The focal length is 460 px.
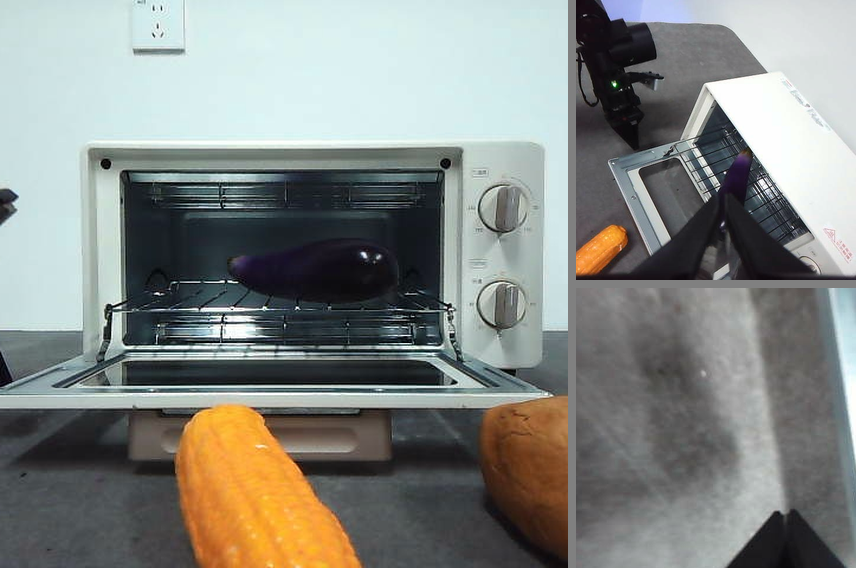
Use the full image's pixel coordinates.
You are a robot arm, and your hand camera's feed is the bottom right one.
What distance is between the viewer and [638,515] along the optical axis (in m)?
0.136

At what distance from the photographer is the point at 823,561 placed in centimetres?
8.9

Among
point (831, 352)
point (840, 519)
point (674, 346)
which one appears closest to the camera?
point (831, 352)

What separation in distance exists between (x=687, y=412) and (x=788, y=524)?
0.049 meters

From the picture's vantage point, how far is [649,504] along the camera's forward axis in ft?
0.450

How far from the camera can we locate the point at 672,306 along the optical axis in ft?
0.454

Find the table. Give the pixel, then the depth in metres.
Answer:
[585, 421], 0.129 metres

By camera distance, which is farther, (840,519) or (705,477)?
(840,519)

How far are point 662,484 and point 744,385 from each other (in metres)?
0.040

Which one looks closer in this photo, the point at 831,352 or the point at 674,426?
the point at 831,352

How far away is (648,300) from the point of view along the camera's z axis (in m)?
0.135

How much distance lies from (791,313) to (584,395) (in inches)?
2.91

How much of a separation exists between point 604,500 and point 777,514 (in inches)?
1.85

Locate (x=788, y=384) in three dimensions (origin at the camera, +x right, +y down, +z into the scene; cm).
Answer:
(2.5, -1.5, 15.9)

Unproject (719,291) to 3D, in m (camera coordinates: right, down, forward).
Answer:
(0.001, -0.043, 0.145)

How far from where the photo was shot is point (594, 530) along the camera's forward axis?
13.1cm

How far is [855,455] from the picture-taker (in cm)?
11.7

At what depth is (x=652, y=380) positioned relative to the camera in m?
0.136
